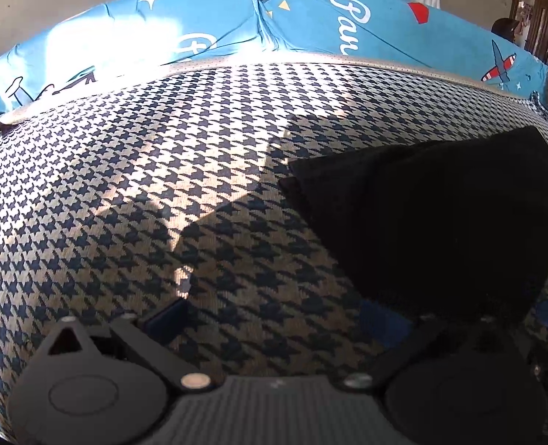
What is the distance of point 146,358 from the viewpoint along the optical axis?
2.50 inches

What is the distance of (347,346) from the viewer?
0.458 ft

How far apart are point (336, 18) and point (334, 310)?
1.651 feet

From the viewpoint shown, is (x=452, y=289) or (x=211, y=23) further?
(x=211, y=23)

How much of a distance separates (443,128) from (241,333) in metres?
0.36

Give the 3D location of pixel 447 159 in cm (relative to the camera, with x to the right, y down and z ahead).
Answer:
(17.5, -6.6, 23.3)

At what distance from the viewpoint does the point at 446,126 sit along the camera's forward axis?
0.32 metres

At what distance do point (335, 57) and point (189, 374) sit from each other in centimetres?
51.7

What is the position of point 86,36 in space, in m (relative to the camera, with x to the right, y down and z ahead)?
(-0.343, -0.347, 0.325)

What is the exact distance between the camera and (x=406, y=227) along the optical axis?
0.19 metres

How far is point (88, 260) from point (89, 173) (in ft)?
0.39

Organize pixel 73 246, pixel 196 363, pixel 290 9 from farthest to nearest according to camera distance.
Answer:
pixel 290 9 → pixel 73 246 → pixel 196 363

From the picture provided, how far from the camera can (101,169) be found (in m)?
0.24

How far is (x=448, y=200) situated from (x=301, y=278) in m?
0.15

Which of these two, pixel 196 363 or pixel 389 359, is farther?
pixel 196 363

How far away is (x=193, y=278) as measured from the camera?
0.17 metres

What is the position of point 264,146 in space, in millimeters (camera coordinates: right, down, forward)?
(-9, -74, 262)

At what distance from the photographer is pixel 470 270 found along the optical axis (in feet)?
0.54

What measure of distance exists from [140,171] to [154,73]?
263 millimetres

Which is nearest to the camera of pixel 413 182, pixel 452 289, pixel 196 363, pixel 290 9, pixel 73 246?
pixel 196 363

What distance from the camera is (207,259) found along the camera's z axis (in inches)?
6.98

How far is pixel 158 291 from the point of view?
159mm

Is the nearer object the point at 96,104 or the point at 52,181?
the point at 52,181
